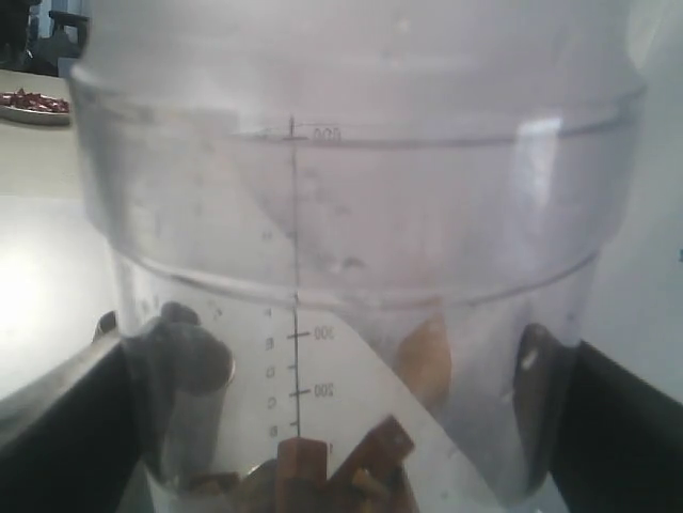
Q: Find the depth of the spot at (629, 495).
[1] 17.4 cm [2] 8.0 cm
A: 2
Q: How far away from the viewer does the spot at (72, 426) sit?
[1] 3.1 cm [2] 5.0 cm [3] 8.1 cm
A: 3
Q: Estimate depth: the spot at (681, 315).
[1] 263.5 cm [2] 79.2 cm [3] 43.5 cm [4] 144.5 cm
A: 3
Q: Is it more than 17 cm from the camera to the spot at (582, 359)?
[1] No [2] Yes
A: 1
